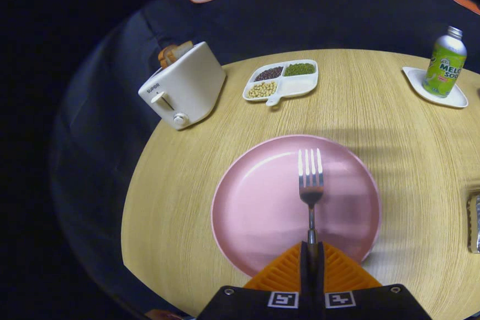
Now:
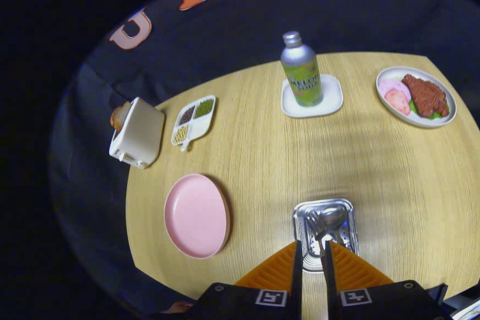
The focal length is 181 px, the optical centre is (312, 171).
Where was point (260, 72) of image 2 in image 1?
[364, 54]
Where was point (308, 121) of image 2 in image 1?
[442, 109]
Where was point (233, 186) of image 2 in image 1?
[369, 161]
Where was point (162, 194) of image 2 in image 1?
[208, 163]
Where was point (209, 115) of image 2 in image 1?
[311, 75]
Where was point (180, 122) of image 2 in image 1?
[258, 79]
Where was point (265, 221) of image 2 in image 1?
[423, 217]
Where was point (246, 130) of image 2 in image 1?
[373, 101]
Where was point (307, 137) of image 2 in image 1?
[448, 124]
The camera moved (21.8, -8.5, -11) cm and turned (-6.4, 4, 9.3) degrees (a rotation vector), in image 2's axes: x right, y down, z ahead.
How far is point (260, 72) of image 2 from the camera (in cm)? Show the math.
Match in image 1: (364, 54)
Lens distortion: too large to triangulate
Depth by eye ≈ 46.8 cm
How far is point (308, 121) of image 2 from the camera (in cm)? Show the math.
Match in image 1: (442, 109)
Lens distortion: too large to triangulate
Depth by eye ≈ 37.4 cm
